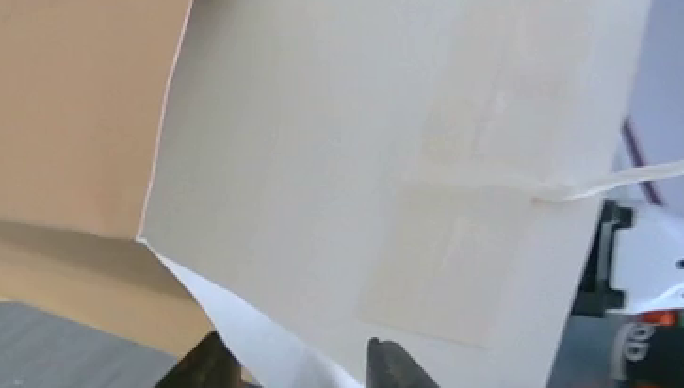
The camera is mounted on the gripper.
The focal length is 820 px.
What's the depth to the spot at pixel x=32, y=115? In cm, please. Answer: 18.0
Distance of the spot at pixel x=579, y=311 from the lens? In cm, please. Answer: 46.3
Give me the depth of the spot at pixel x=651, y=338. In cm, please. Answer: 83.8
